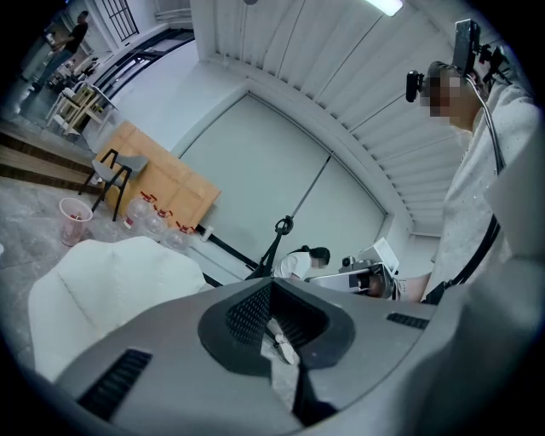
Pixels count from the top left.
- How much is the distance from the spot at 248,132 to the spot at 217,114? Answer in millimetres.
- ~518mm
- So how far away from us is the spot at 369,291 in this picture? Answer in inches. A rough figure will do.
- ~6in
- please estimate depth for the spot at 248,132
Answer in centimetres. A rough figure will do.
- ~155cm
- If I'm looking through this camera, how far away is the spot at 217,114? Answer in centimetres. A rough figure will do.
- ~142cm
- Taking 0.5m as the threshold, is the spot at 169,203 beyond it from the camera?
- Yes
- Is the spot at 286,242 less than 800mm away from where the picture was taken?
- No
